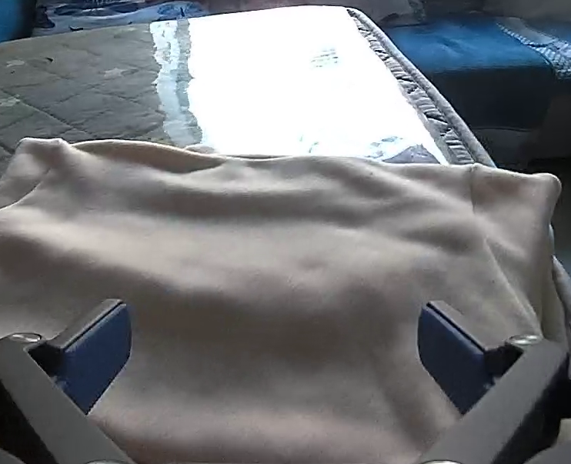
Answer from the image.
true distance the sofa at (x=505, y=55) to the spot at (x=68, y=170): 145.0 cm.
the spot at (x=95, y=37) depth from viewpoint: 59.2 cm.
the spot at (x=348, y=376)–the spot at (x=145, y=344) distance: 6.9 cm.
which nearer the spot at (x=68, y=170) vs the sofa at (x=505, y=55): The spot at (x=68, y=170).
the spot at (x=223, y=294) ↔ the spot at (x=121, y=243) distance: 5.7 cm.
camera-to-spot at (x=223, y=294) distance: 19.9 cm.
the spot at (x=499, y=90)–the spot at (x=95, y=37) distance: 114.9 cm.
